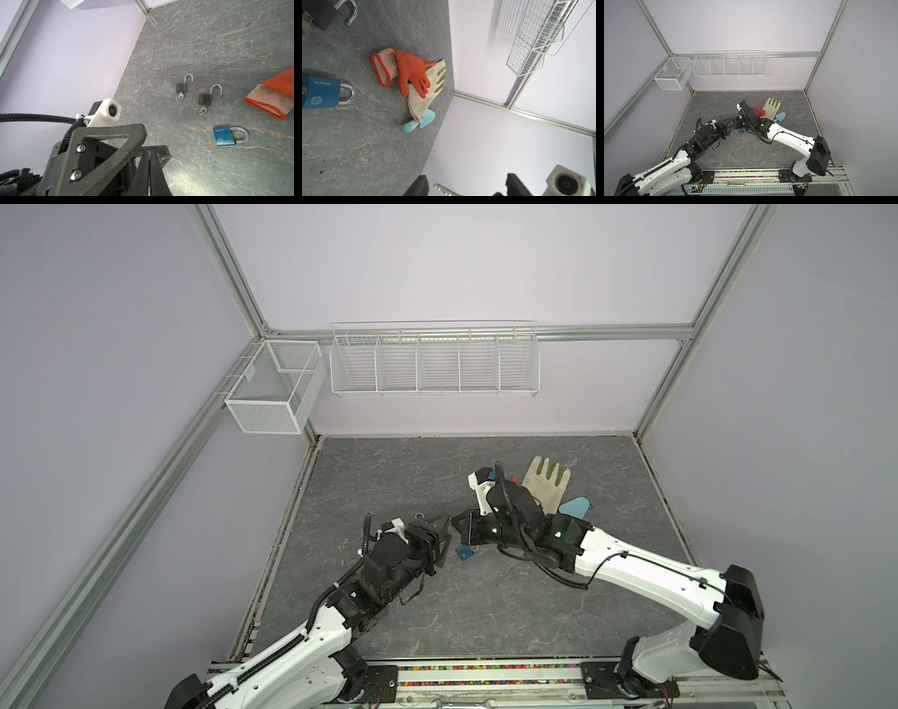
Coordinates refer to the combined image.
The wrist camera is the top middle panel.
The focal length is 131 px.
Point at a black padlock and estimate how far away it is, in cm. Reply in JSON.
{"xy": [315, 8], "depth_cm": 14.6}
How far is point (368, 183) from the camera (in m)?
0.311
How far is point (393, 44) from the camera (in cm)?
27.4
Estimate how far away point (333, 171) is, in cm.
22.1
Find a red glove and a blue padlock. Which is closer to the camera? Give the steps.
Red glove: at (411, 71), depth ≈ 31.0 cm
Blue padlock: at (320, 91), depth ≈ 16.4 cm
Compare the depths: 16.4 < 31.0
Closer: blue padlock
